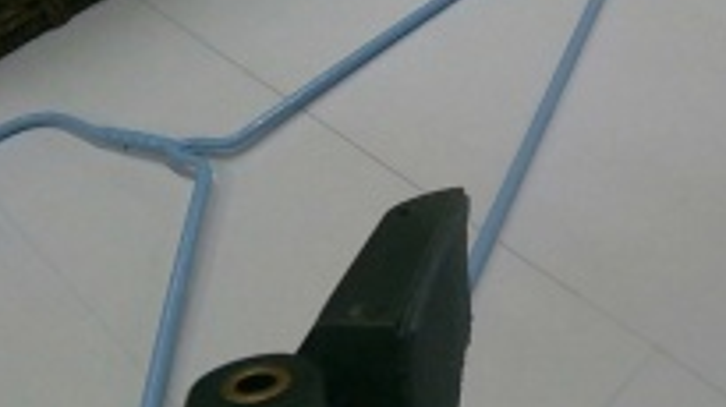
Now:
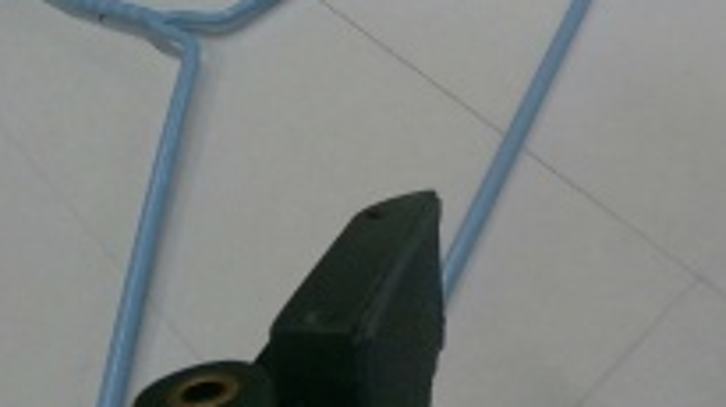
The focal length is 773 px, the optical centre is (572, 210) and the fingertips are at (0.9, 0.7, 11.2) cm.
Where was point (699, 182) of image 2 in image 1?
[657, 260]
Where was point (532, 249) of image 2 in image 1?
[506, 331]
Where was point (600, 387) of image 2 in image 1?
out of view
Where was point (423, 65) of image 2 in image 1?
[408, 171]
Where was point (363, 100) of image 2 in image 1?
[355, 207]
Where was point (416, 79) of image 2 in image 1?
[402, 185]
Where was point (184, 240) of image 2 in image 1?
[198, 342]
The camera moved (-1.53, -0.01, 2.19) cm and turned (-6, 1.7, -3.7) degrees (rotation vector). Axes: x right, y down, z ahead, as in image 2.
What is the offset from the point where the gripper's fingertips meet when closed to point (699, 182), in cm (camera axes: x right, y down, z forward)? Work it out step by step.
Match in image 1: (657, 260)
Lens distortion: small
Without the rotation = (657, 260) rotated by (6, -1.7, 3.7) degrees = (633, 184)
Parallax in x = 633 - 699 = -66 px
Pixels from centre = 633 - 572 = 61 px
Depth = (focal length · move right - pixels from centre · move ahead) / parallax = (773 · (-1.53) - 61 · 2.19) / (-66) = (-1182.69 - 133.59) / (-66) = -1316.28 / (-66) = 19.9 cm
Right of the camera = (x - centre x) · depth / focal length = (699 - 572) · 19.9 / 773 = 3.3 cm
Down from the camera = (y - centre y) · depth / focal length = (182 - 210) · 19.9 / 773 = -0.7 cm
From the fingertips = (right, down, depth) - fingertips = (3.3, -0.7, 19.9) - (0.9, 0.7, 11.2) = (2.4, -1.4, 8.7) cm
Between the fingers? no
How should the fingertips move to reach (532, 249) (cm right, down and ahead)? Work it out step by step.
Match in image 1: (506, 331)
Lens distortion: small
Without the rotation = (506, 331) rotated by (6, -1.7, 3.7) degrees = (479, 244)
Parallax in x = 479 - 532 = -53 px
Pixels from centre = 479 - 572 = -93 px
Depth = (focal length · move right - pixels from centre · move ahead) / parallax = (773 · (-1.53) - (-93) · 2.19) / (-53) = (-1182.69 - (-203.67)) / (-53) = -979.02 / (-53) = 18.5 cm
Right of the camera = (x - centre x) · depth / focal length = (532 - 572) · 18.5 / 773 = -1.0 cm
Down from the camera = (y - centre y) · depth / focal length = (249 - 210) · 18.5 / 773 = 0.9 cm
From the fingertips = (right, down, depth) - fingertips = (-1.0, 0.9, 18.5) - (0.9, 0.7, 11.2) = (-1.9, 0.2, 7.3) cm
Between the fingers? no
